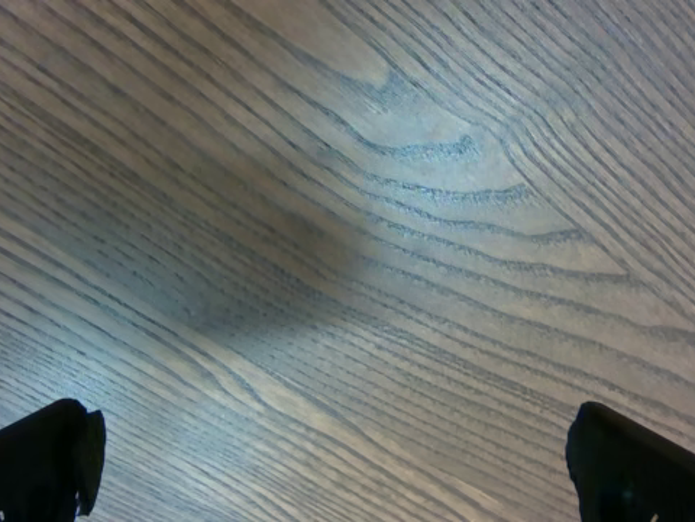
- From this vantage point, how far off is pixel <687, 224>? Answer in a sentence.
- The depth at pixel <687, 224> is 20.3 cm.
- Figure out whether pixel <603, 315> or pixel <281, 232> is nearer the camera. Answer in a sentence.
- Looking at pixel <281, 232> and pixel <603, 315>, the camera sits closer to pixel <281, 232>.
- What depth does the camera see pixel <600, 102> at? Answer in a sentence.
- The z-distance from the camera to pixel <600, 102> is 18.2 cm.
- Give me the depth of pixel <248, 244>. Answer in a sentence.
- Measured from the camera, pixel <248, 244> is 17.7 cm away.
